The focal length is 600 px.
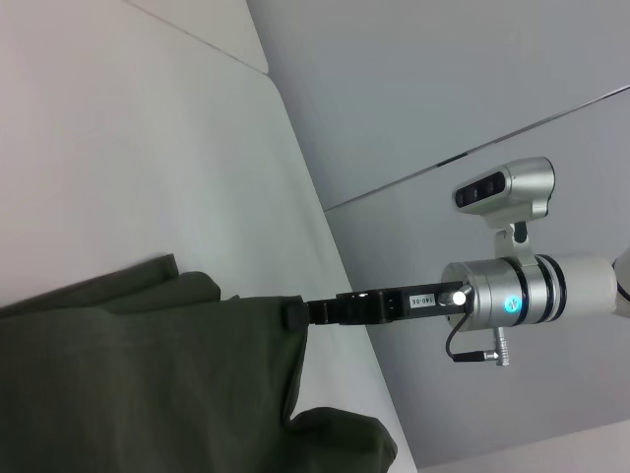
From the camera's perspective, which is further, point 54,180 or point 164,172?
point 164,172

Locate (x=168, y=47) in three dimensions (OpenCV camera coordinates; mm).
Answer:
(-130, -180, 564)

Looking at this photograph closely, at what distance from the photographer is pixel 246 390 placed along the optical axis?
0.439m

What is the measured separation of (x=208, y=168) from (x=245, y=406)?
223 mm

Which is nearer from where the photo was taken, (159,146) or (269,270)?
(159,146)

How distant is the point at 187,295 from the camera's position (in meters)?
0.425

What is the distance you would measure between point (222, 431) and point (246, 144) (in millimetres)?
342

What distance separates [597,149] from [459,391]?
35.0cm

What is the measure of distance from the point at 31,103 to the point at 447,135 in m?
0.540

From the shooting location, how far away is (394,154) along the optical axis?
0.804 meters

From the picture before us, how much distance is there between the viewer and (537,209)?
51.4 cm

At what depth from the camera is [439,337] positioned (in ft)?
2.639

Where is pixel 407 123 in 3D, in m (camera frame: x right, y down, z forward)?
(0.130, -0.154, 0.794)

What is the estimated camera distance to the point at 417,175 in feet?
2.619

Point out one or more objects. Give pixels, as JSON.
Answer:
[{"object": "shirt", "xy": [149, 374]}]

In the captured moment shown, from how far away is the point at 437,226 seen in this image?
79.6 cm

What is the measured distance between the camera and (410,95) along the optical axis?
788mm

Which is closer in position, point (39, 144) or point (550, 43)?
point (39, 144)
